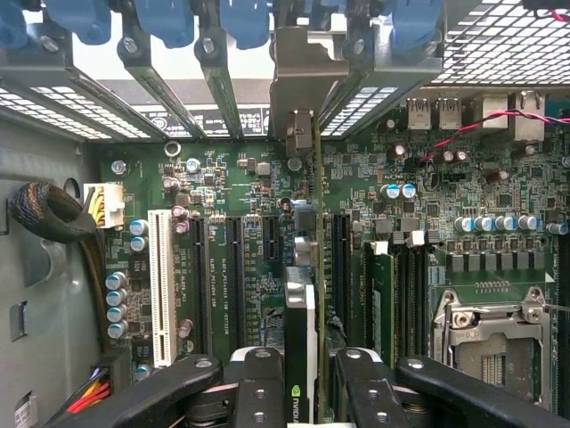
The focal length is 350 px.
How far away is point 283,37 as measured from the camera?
0.307 ft

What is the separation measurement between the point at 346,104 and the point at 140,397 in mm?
113

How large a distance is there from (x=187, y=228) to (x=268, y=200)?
0.159 ft

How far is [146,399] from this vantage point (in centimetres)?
8.0

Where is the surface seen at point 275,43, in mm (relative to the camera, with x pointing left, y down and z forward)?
(2, -48, 96)

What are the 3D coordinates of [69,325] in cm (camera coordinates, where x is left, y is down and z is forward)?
(10.8, 5.4, 17.5)

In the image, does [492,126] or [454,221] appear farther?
[454,221]

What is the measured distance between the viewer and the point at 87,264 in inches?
7.56

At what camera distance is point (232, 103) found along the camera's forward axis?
0.439 feet

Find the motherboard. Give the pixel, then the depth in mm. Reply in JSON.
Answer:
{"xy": [232, 195], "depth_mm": 203}

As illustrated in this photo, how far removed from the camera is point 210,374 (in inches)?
3.61

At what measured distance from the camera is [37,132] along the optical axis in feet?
0.502

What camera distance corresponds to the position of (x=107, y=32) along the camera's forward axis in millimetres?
87

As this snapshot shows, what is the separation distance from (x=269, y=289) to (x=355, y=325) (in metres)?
0.056

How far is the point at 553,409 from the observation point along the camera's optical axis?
21.9 centimetres

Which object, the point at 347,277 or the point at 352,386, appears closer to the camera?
the point at 352,386

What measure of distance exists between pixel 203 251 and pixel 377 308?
0.103m

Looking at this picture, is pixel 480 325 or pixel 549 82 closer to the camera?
pixel 549 82
